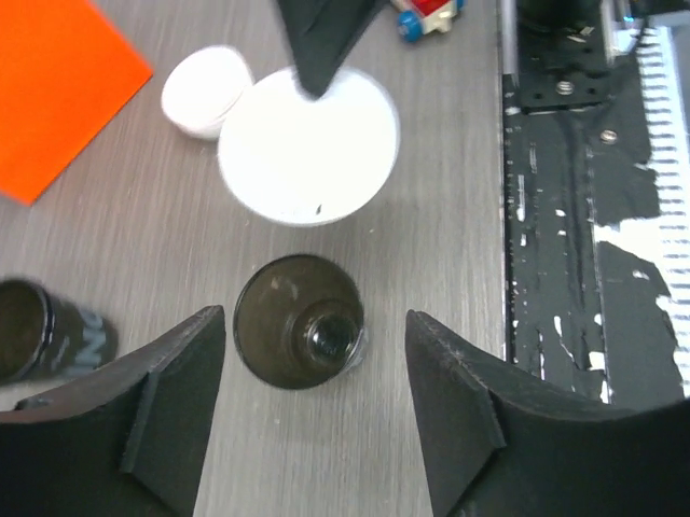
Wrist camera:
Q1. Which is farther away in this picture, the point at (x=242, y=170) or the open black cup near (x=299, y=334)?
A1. The open black cup near (x=299, y=334) is deeper.

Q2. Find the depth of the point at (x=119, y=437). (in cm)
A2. Looks like 6.9 cm.

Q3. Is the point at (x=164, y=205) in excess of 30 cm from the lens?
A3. Yes.

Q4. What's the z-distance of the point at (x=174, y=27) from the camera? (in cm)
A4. It's roughly 55.1 cm from the lens.

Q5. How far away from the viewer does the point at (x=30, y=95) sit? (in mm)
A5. That's 445 mm.

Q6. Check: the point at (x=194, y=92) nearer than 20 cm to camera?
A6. No.

